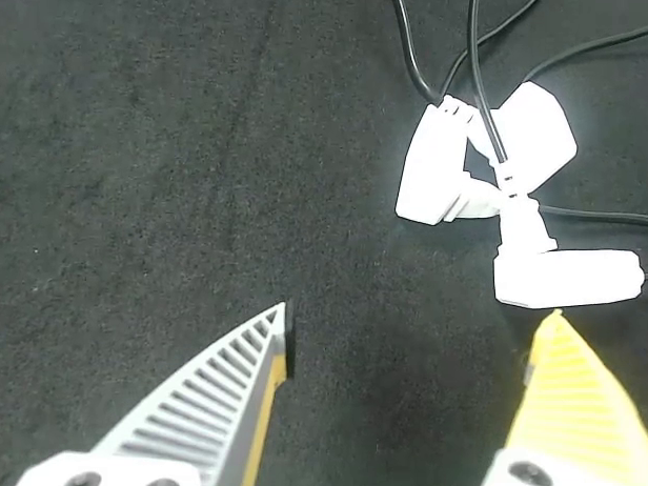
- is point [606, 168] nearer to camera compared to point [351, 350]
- Nope
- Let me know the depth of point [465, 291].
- 8.3 inches.
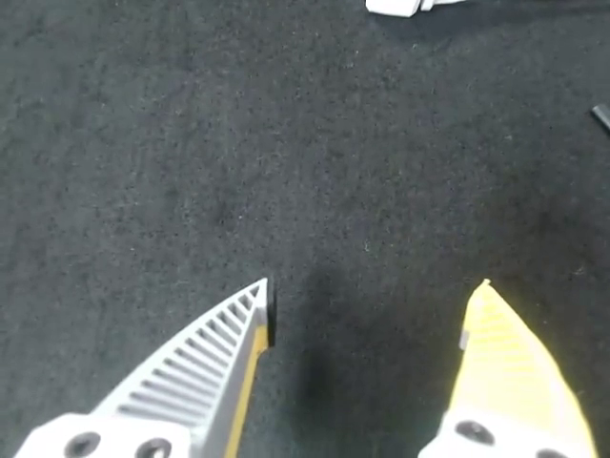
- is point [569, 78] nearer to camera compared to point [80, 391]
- Nope
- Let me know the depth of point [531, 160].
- 6.4 inches.
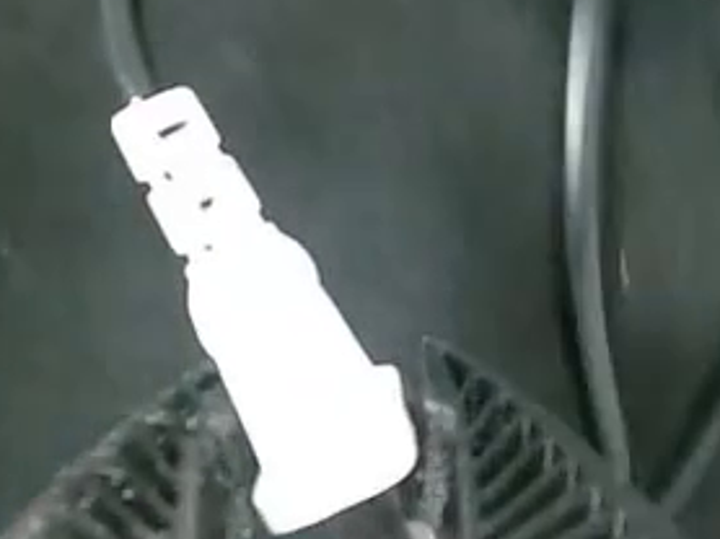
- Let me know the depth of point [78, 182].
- 6.3 inches.
